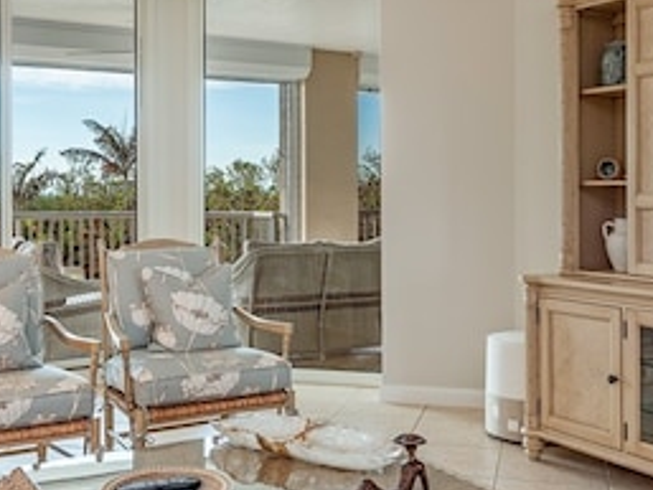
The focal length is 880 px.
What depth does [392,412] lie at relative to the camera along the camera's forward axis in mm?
4817

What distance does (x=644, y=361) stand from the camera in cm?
346

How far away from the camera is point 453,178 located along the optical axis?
4894 mm

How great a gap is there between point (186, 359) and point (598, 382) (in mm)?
1697

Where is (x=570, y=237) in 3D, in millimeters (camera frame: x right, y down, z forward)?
(1093, -38, 3948)

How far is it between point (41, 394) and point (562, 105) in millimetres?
2488

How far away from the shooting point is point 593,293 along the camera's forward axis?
144 inches

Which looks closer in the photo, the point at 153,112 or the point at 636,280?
the point at 636,280

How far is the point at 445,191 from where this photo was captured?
4.91m

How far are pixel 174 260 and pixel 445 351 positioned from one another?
1.73 metres

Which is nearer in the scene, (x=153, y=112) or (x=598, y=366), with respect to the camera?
(x=598, y=366)

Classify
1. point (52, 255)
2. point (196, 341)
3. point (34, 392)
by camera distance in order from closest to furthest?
point (34, 392), point (196, 341), point (52, 255)

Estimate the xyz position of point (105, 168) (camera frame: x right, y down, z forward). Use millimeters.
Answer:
(-1373, -478, 5449)

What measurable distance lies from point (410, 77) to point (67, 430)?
2769 mm

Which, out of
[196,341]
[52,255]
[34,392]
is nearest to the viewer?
[34,392]

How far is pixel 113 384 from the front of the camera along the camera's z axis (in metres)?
3.81

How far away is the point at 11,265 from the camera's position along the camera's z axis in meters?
3.64

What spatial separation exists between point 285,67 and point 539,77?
71.5 inches

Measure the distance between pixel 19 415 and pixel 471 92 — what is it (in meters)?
2.91

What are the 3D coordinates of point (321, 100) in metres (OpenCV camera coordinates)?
(-0.03, -0.94, 5.68)

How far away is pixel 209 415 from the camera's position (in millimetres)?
3611

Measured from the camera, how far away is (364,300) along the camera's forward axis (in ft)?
18.2

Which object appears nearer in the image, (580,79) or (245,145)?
(580,79)
